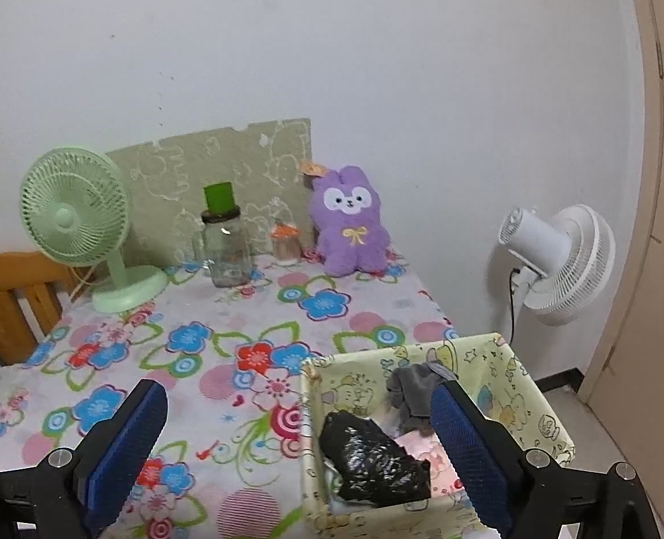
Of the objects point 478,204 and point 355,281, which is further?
point 478,204

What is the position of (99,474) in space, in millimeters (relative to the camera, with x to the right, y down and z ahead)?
(-52, 46, 57)

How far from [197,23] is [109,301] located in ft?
1.908

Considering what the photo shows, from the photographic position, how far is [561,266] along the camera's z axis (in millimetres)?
653

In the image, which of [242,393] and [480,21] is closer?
[242,393]

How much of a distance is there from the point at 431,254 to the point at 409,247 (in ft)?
0.207

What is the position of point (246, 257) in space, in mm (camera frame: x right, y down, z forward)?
(-156, -22, 635)

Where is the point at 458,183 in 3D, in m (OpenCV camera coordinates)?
(0.295, -0.199, 0.768)

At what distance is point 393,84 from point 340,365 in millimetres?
600

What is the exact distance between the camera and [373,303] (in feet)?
1.841

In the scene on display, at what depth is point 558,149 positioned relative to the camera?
757 millimetres

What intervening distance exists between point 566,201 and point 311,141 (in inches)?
28.31

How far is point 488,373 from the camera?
31.5 cm

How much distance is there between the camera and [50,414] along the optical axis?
1.094ft

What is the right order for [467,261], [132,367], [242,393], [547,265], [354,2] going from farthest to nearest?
[467,261] > [547,265] > [354,2] > [132,367] > [242,393]

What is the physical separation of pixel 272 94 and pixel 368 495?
0.673 m

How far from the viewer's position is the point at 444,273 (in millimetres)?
864

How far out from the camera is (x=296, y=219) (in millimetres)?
751

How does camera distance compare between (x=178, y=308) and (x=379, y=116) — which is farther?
(x=379, y=116)

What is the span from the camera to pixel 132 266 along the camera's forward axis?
0.730 meters

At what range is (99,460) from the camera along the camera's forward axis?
0.060 m

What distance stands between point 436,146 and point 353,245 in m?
0.315

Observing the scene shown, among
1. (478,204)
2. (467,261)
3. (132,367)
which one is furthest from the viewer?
(467,261)
